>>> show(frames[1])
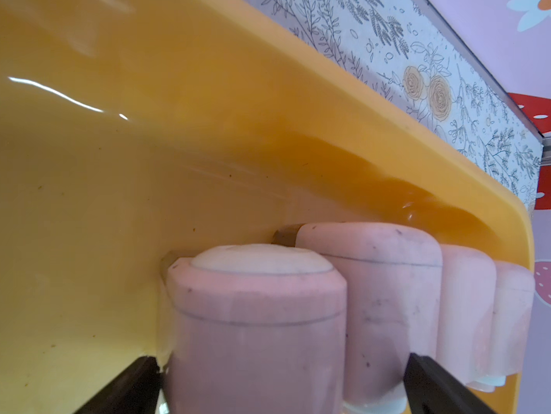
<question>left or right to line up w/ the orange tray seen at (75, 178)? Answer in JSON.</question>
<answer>{"answer": "left"}</answer>
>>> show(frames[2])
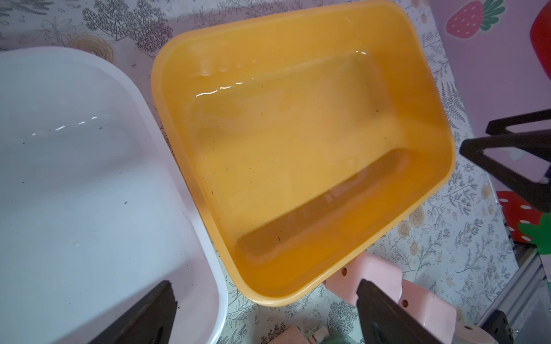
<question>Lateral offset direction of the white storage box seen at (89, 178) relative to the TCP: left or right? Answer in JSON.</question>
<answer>{"answer": "left"}</answer>
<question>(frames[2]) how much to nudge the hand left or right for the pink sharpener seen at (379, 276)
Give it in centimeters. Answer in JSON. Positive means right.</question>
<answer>{"right_cm": 11.8}</answer>
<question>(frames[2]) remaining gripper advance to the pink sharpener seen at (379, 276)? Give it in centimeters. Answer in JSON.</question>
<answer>{"answer_cm": 7.5}</answer>
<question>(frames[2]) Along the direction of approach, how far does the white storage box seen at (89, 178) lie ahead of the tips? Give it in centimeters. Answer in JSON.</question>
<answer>{"answer_cm": 10.7}</answer>
